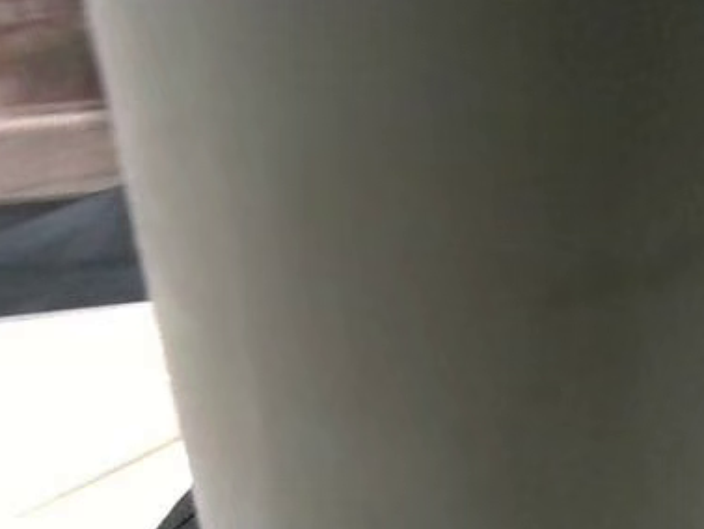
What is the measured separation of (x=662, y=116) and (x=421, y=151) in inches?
0.50

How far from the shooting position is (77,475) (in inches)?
14.29

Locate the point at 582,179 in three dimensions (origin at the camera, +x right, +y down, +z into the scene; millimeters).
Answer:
(12, -5, 40)

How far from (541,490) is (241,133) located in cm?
2.9

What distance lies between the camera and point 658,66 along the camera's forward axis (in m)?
0.038

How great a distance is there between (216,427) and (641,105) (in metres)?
0.035

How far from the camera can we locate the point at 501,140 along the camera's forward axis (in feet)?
0.130

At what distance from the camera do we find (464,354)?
44mm

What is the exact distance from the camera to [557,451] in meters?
0.045

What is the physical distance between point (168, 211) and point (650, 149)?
2.9cm

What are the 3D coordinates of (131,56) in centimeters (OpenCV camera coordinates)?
(-1.3, -1.2, 4.6)

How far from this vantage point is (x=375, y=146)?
41 mm

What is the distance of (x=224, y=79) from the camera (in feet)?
0.141

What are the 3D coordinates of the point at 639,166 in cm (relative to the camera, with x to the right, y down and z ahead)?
(1.5, -0.5, 3.9)

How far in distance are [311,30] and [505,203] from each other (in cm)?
1.4

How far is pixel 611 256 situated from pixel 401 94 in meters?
0.014

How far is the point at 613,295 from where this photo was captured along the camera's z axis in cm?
4.1

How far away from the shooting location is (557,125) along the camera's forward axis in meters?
0.039
